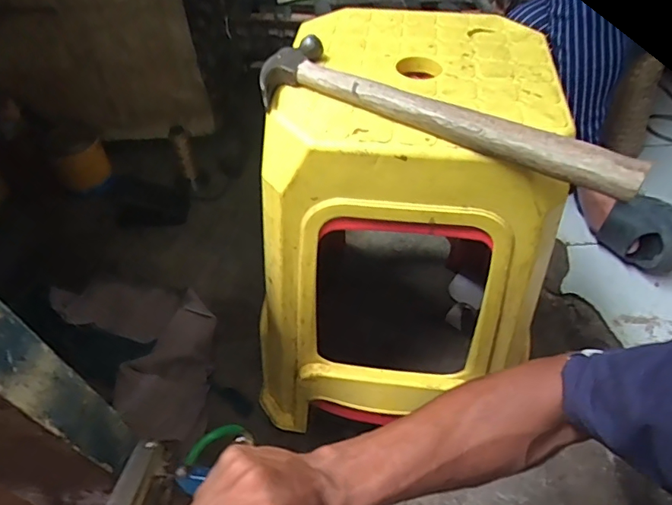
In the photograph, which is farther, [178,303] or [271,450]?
[178,303]

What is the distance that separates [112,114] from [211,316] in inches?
20.62

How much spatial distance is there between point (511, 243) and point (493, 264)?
0.028m

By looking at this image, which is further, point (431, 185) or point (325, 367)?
point (325, 367)

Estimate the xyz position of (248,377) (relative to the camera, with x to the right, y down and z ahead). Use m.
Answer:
(-0.140, 0.200, 0.780)

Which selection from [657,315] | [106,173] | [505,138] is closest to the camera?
[505,138]

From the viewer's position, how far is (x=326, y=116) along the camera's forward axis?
16.36 inches

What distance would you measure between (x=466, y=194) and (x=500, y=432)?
0.620 ft

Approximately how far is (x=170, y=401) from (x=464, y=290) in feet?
1.693

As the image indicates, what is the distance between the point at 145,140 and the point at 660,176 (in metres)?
1.075

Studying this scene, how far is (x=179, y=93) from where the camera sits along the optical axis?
1012mm

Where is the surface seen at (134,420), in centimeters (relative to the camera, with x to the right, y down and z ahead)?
(-26.2, 21.9, 63.7)

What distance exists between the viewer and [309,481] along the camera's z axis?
1.075 ft

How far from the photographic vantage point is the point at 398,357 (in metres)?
0.855

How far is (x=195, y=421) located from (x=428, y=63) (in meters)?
0.557

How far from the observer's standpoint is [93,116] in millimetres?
1023

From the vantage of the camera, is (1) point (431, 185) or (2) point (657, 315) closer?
(1) point (431, 185)

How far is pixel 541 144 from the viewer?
346 mm

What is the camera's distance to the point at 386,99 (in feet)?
1.302

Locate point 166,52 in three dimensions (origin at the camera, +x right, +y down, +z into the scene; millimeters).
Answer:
(-327, -387, 944)

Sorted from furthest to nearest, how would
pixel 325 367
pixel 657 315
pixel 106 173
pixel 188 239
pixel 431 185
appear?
pixel 106 173, pixel 188 239, pixel 657 315, pixel 325 367, pixel 431 185

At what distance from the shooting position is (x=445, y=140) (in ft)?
1.262

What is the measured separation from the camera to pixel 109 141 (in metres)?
1.072
